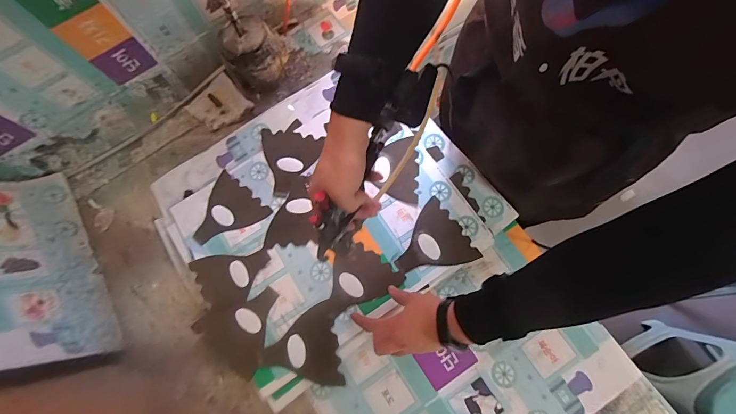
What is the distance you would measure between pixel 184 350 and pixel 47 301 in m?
0.22

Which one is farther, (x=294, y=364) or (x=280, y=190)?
(x=280, y=190)

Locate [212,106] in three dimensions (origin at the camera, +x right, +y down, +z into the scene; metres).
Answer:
(-0.312, -0.203, 0.701)

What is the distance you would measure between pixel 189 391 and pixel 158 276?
20.7cm

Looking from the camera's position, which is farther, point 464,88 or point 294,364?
point 294,364

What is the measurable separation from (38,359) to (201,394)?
22.2 centimetres

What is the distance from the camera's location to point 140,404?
49.6 centimetres

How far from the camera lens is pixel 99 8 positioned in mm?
528

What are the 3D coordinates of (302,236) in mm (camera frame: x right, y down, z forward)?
(-116, 51, 616)

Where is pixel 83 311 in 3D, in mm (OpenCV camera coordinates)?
(-472, 174, 579)

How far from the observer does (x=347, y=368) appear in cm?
56.3

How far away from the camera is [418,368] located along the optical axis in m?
0.57

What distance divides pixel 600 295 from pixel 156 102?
801 millimetres

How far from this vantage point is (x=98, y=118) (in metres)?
0.66

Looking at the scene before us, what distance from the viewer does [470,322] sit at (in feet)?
1.42

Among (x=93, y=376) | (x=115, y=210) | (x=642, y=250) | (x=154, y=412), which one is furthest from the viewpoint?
(x=115, y=210)

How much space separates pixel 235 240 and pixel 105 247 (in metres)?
0.26

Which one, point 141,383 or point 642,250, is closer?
point 642,250

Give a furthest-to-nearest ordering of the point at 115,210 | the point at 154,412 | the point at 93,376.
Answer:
the point at 115,210
the point at 93,376
the point at 154,412

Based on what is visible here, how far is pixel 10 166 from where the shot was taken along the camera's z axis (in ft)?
2.08

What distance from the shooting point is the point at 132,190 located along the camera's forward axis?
2.238ft

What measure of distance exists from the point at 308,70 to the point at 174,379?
616 mm

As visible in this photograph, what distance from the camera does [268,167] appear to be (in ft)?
2.15
